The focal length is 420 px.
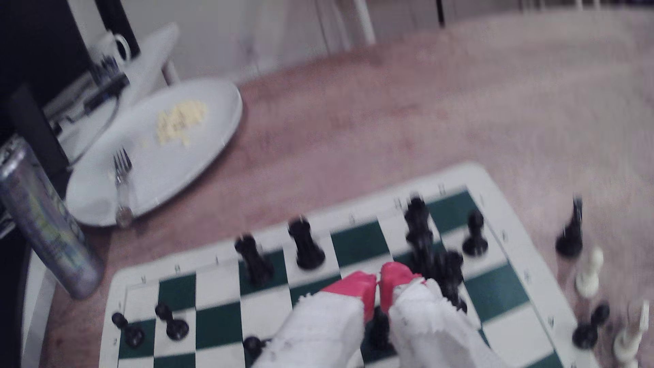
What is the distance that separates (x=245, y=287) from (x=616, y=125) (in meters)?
0.378

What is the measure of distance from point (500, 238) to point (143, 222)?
312 millimetres

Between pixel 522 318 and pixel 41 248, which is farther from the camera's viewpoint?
pixel 41 248

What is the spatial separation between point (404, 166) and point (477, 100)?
4.95 inches

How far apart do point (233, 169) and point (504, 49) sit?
372 millimetres

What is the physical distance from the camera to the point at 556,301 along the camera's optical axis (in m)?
0.223

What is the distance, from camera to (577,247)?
243 millimetres

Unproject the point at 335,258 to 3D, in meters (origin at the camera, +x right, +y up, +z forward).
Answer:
(-0.006, -0.045, 0.287)

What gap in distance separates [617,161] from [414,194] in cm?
19.7

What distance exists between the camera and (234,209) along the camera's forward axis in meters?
0.349

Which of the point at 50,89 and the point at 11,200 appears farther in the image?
the point at 50,89

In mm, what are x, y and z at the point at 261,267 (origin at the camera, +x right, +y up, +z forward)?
(-57, -52, 281)

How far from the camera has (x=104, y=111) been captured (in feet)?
2.066

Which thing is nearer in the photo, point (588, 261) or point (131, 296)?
point (588, 261)

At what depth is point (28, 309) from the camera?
11.19 inches

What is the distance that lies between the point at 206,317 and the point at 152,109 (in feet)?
1.154

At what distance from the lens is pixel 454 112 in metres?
0.394

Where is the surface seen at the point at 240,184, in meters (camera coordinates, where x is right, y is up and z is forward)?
(-0.093, 0.007, 0.372)

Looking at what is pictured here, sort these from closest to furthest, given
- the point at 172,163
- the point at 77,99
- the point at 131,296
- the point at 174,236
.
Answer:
1. the point at 131,296
2. the point at 174,236
3. the point at 172,163
4. the point at 77,99

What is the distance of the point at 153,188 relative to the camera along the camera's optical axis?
388 millimetres

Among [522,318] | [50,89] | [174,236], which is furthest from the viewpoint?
[50,89]

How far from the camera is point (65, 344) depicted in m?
0.259

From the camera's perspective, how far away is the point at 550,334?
0.207 m
